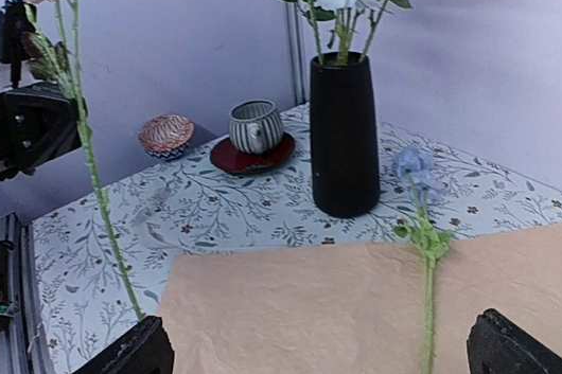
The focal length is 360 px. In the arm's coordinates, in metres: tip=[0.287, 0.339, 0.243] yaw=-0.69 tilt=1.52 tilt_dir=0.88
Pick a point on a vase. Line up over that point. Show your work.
Vase: pixel (345, 136)
Spot straight below the gripper: below the image
Gap right in the image ≈ 0.028 m
Gap up in the image ≈ 0.335 m
Image right, in the arm's axes = (cos(yaw), sin(yaw)) = (cos(-0.69), sin(-0.69)) = (0.771, -0.637)
Image up, in the arm's axes = (-sin(yaw), cos(yaw)) = (0.637, 0.771)
Move = gap right × image right + gap up × image up = 0.028 × (0.771, -0.637) + 0.335 × (0.637, 0.771) = (0.235, 0.240) m
Goal = tip + move = (0.287, 0.339) + (0.235, 0.240) = (0.522, 0.579) m
Distance to move = √(0.235² + 0.240²) = 0.336 m
Lined up already (within 0.02 m)? 0.336 ≥ 0.02, so no
